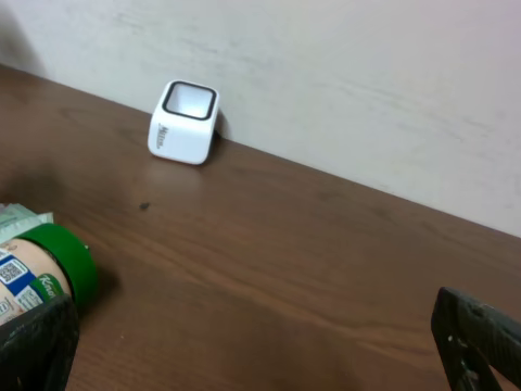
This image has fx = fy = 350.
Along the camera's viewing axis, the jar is 22.1 centimeters out.
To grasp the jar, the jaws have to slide left.
